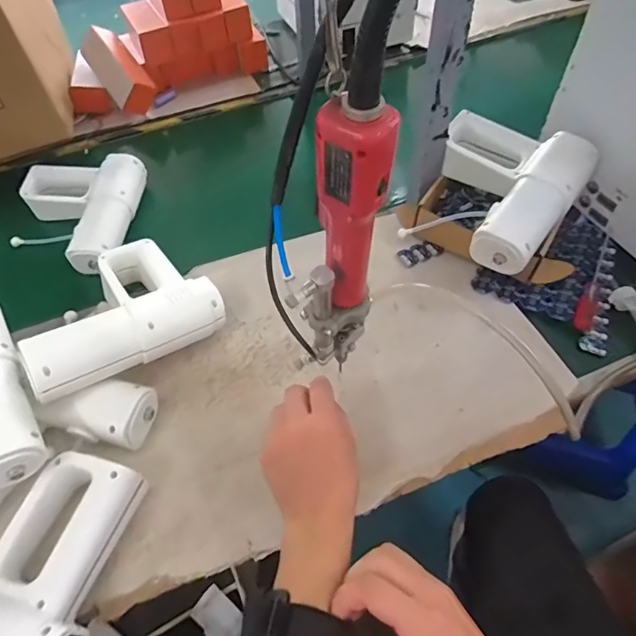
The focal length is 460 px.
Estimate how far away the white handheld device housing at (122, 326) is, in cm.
53.6
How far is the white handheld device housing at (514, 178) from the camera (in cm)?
58.3
